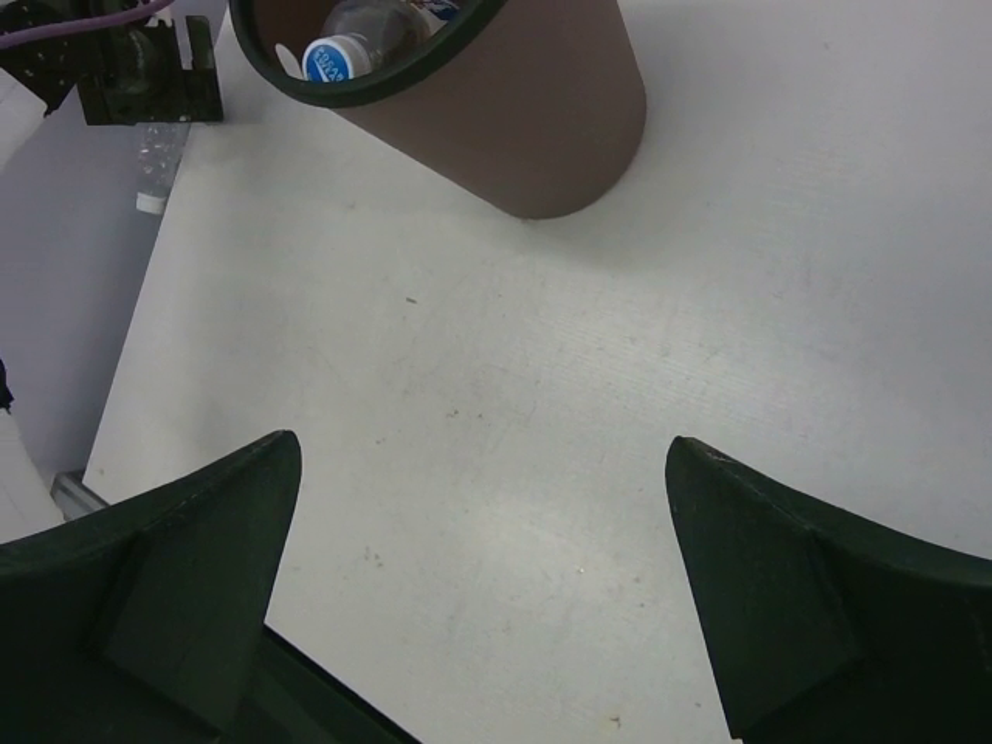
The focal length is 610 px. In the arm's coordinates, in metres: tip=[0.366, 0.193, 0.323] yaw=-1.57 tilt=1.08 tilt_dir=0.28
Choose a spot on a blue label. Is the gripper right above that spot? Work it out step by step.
Blue label: pixel (326, 65)
Spot straight below the gripper: (692, 455)
Gap right in the picture ≈ -0.130 m
Gap up in the picture ≈ 0.191 m
Picture right, in the arm's axes = (cos(yaw), sin(yaw)) = (cos(-1.57), sin(-1.57)) = (0.001, -1.000)
Picture up, in the arm's axes = (-sin(yaw), cos(yaw)) = (1.000, 0.001)
Move = gap right × picture right + gap up × picture up = -0.130 × (0.001, -1.000) + 0.191 × (1.000, 0.001) = (0.191, 0.130) m
New position = tip + move = (0.366, 0.193) + (0.191, 0.130) = (0.557, 0.323) m
Distance to move = √(0.191² + 0.130²) = 0.231 m
Lined up (within 0.02 m)? 0.231 ≥ 0.02, so no
